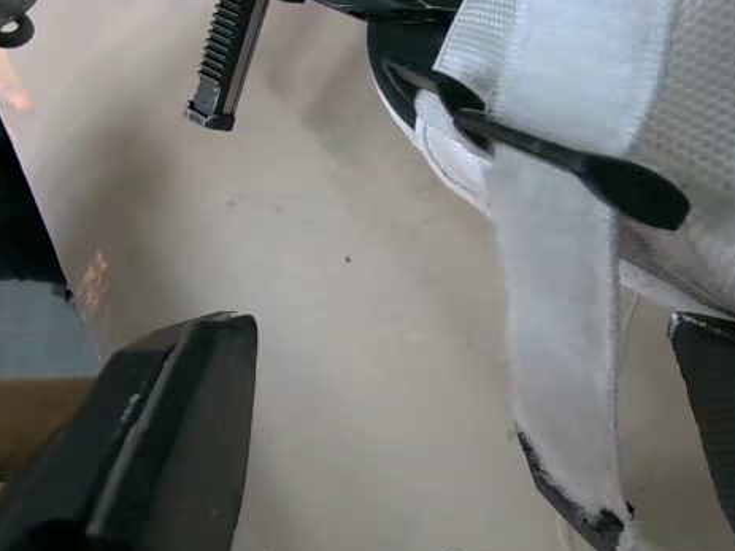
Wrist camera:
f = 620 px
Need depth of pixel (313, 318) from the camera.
~18.6 centimeters

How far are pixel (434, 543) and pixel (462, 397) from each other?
~3.3 centimeters

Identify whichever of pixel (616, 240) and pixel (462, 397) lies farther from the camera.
pixel (462, 397)

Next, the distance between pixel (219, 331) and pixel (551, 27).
~5.8 centimeters

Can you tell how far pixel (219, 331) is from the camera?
~8.5 centimeters

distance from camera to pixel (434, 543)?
~13.8 centimeters

